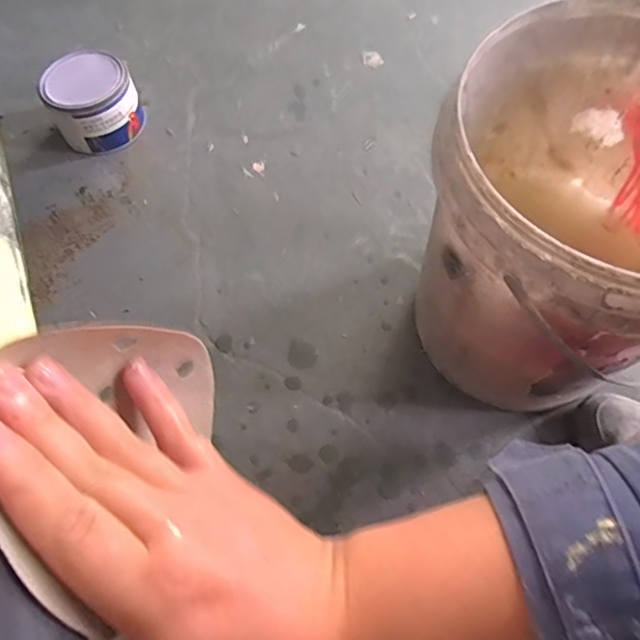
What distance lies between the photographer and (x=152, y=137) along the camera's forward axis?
2.900 feet

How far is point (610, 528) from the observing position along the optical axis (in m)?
0.201

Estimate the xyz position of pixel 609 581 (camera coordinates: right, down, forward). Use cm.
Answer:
(10.2, 9.2, 19.4)

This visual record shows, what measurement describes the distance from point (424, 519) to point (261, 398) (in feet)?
1.595

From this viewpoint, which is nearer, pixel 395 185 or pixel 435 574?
pixel 435 574

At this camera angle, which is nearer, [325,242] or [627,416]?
[627,416]

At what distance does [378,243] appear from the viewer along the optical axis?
793 millimetres

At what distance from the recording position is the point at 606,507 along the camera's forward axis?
20.6 cm

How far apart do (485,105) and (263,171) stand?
400 mm

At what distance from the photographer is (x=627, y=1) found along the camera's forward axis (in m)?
0.490

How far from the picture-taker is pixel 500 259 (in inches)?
16.15

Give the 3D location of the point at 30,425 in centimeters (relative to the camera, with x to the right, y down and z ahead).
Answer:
(-10.0, 3.6, 19.1)

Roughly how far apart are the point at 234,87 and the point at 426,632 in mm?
905

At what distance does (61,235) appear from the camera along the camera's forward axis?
0.808m

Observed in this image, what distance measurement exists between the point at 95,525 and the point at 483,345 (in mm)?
454

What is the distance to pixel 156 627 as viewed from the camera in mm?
179

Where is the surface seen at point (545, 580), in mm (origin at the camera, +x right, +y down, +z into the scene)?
(81, 94, 199)

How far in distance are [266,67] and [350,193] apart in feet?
1.014

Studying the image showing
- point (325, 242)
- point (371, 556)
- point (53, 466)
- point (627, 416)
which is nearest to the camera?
point (53, 466)

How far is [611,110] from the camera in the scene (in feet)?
1.920

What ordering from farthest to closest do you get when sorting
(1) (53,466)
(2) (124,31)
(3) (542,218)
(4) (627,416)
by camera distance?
(2) (124,31) > (3) (542,218) > (4) (627,416) > (1) (53,466)

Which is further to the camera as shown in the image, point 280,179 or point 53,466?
point 280,179

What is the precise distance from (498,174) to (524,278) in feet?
1.037
